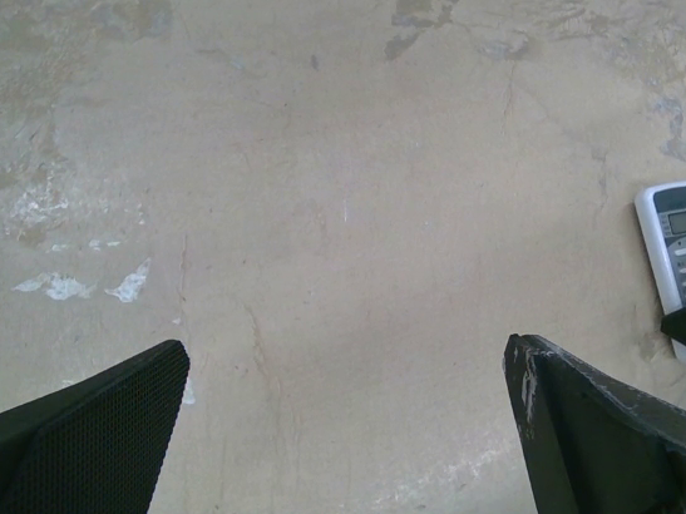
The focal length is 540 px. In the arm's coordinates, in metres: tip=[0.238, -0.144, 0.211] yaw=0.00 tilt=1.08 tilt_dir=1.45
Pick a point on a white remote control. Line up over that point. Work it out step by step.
White remote control: pixel (674, 225)
Going straight down, the gripper lands at: (296, 362)
Error right in the image ≈ 0.276 m
Error up in the image ≈ 0.104 m
Image right, in the arm's axes = (cos(yaw), sin(yaw)) = (cos(0.00), sin(0.00)) = (1.000, 0.000)
Image up, in the arm's axes = (-sin(yaw), cos(yaw)) = (0.000, 1.000)
Move = error right × image right + error up × image up = 0.276 × (1.000, 0.000) + 0.104 × (0.000, 1.000) = (0.276, 0.104) m
Target = tip + move = (0.238, -0.144) + (0.276, 0.104) = (0.514, -0.040) m
Distance to move = √(0.276² + 0.104²) = 0.295 m
Already lined up (within 0.02 m)? 0.295 ≥ 0.02, so no
